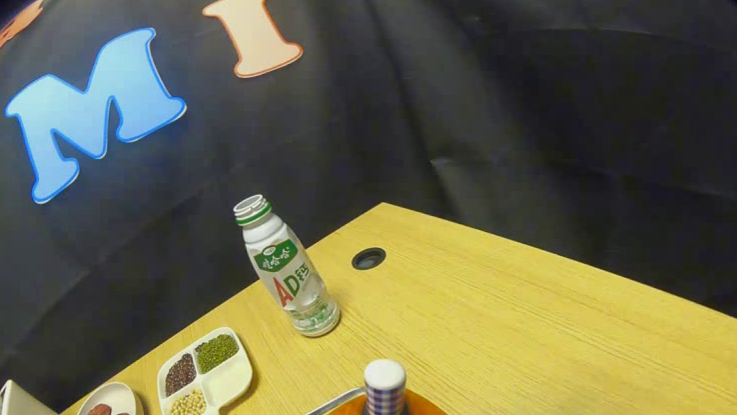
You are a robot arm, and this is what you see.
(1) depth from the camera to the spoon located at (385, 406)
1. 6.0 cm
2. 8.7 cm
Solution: 2. 8.7 cm
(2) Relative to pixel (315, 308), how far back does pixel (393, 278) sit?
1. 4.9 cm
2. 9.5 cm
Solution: 2. 9.5 cm
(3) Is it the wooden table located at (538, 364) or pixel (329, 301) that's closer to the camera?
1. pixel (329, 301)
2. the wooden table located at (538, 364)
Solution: 2. the wooden table located at (538, 364)
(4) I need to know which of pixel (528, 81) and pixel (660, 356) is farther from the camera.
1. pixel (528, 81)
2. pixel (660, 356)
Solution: 1. pixel (528, 81)
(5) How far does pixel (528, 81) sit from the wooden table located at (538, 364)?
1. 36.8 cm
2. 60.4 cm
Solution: 2. 60.4 cm
